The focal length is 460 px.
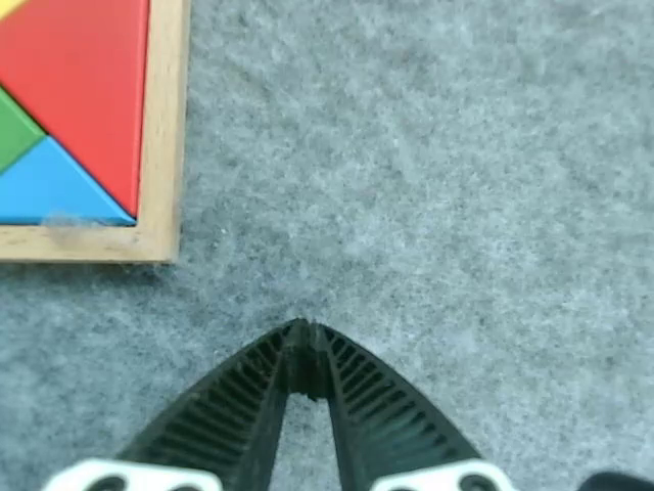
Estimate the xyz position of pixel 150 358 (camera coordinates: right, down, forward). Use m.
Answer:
(-0.052, 0.031, 0.128)

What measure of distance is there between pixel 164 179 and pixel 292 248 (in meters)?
0.04

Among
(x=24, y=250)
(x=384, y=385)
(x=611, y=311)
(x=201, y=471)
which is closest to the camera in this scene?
(x=201, y=471)

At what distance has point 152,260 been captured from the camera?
12.5 centimetres

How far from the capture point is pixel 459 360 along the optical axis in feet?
0.45

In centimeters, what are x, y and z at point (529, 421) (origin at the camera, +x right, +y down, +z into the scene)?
(5.6, 5.2, 13.6)

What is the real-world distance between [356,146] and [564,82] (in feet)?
0.24

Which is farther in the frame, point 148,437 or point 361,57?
point 361,57

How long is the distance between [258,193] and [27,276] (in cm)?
6.8

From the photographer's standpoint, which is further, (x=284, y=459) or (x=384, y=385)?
(x=284, y=459)

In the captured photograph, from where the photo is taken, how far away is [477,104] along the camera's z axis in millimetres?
148

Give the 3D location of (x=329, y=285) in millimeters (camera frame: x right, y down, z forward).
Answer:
(-3, 12, 136)

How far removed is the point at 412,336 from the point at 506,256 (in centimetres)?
3.8

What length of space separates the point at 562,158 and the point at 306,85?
0.278 ft

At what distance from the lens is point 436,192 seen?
14.2cm

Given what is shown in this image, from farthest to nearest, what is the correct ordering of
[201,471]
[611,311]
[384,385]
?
[611,311]
[384,385]
[201,471]

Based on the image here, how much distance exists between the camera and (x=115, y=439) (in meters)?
0.12

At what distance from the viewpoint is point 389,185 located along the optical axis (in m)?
0.14

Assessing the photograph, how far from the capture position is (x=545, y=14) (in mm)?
155

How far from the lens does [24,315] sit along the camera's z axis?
12.7 centimetres

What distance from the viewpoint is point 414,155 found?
0.470 feet

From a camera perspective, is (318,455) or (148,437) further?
(318,455)

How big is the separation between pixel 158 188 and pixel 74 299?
0.04 m
